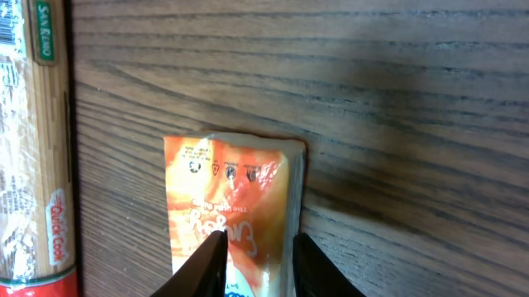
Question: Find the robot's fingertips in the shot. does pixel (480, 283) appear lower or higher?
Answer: lower

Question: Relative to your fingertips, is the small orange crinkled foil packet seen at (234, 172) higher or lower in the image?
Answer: higher

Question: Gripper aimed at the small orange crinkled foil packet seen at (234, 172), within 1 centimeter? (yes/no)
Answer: no

